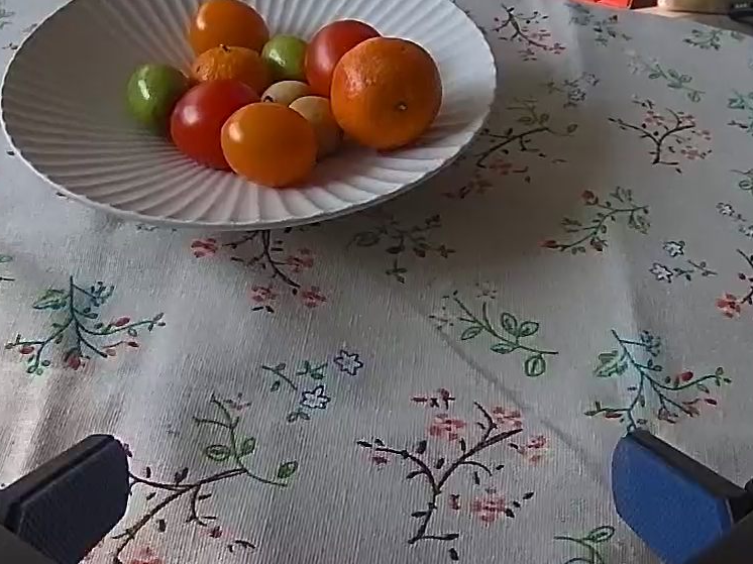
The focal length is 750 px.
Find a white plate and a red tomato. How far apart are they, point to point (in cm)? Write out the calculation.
White plate: pixel (64, 114), depth ≈ 28.8 cm
Red tomato: pixel (204, 105), depth ≈ 28.1 cm
Gap in the image plane ≈ 6.2 cm
Depth gap = 28.8 − 28.1 = 0.7 cm
Total distance = √(gap in the image plane² + depth gap²) = √(6.2² + 0.7²) = 6.2 cm
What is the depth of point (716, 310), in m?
0.259
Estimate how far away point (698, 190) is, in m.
0.313
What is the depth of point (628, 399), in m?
0.231
